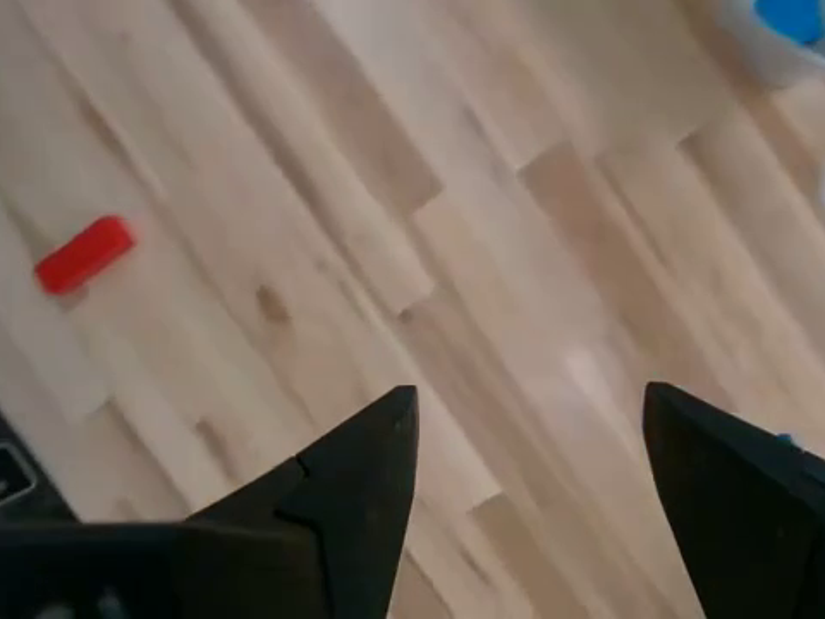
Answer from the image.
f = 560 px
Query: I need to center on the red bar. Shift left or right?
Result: left
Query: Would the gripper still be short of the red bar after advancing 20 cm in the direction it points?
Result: Yes
